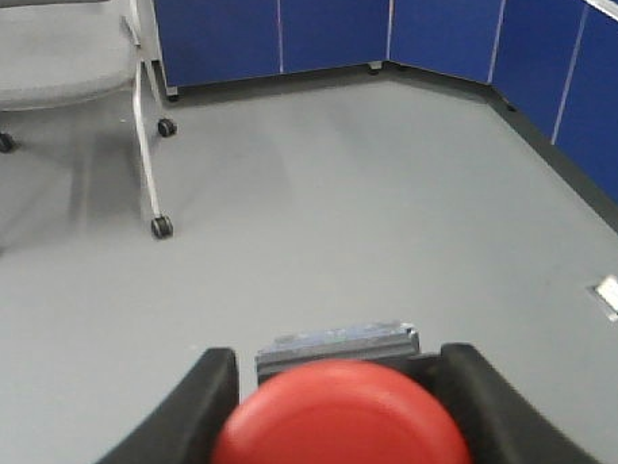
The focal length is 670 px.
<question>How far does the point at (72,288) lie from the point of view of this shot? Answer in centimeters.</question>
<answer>Maybe 159.7 centimeters.</answer>
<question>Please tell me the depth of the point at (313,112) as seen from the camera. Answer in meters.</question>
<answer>The camera is 2.211 meters from the point at (313,112).</answer>
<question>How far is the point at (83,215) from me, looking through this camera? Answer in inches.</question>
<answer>Close to 73.8 inches.</answer>
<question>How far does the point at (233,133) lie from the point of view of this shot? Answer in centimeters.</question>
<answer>The point at (233,133) sits about 212.9 centimeters away.</answer>
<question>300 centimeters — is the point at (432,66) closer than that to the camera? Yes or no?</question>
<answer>yes</answer>
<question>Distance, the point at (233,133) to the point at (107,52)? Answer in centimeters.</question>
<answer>Around 58.0 centimeters, point to point.</answer>
